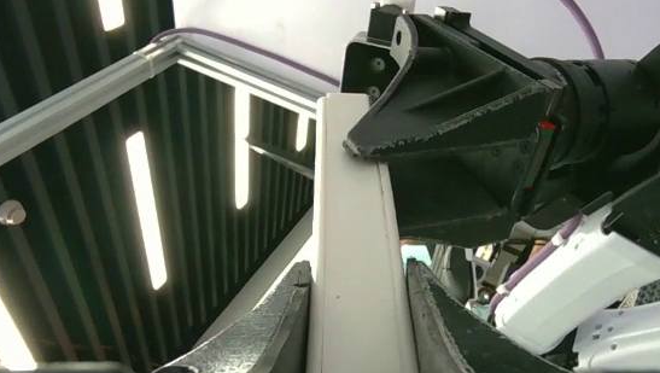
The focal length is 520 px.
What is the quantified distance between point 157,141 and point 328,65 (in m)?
2.322

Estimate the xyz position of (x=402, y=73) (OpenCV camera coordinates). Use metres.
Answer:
(0.031, -0.048, 0.222)

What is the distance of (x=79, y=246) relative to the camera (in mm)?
2757

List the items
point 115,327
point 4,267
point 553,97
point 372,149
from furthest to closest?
point 115,327 > point 4,267 > point 553,97 > point 372,149

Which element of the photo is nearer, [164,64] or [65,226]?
[164,64]

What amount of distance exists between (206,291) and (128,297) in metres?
0.807

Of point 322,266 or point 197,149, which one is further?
point 197,149

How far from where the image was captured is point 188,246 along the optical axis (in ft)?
11.652

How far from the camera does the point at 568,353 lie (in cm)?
43.2

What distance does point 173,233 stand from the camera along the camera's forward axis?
3.336 metres

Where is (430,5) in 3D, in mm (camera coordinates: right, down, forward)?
(125, -223, 646)

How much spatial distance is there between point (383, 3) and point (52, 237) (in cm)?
268.2

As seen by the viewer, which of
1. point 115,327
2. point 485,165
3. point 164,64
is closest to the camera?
point 485,165

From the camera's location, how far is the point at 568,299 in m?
0.375

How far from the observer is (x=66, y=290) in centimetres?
281.2

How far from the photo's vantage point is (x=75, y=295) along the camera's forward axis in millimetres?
2863

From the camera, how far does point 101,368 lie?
3.5cm

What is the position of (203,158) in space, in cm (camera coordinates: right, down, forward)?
(-77.6, -16.8, 330.6)

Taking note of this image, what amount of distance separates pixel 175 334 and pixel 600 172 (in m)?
3.897

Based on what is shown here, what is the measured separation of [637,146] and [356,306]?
239mm

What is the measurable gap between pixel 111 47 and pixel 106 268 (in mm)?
1252

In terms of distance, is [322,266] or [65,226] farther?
[65,226]

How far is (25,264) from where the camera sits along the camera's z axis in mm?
2525
